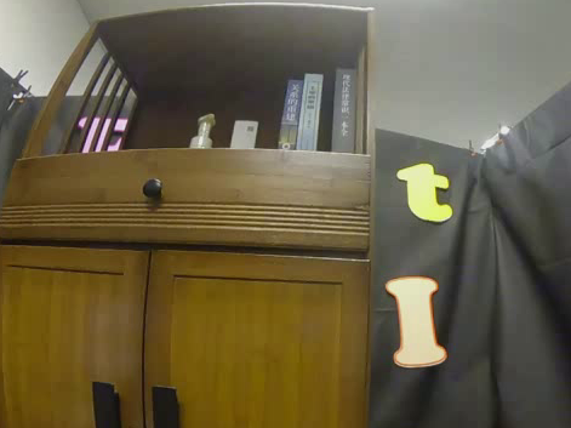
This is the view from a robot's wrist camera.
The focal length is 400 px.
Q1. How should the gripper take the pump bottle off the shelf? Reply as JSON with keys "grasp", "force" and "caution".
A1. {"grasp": "close on the sides of the body, below the pump head", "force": "gentle", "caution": "keep it upright and don't press the pump"}

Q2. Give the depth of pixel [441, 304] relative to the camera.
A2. 123.0 cm

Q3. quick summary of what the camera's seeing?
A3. A wooden cabinet with an open shelf holding a few books and small items, next to dark fabric with two cut-out letters on it.

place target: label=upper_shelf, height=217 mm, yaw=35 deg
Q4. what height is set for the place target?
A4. 217 mm

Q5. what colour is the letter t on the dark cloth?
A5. The letter t is yellow.

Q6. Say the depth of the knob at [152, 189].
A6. 51.0 cm

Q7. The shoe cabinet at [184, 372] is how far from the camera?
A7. 44.1 cm

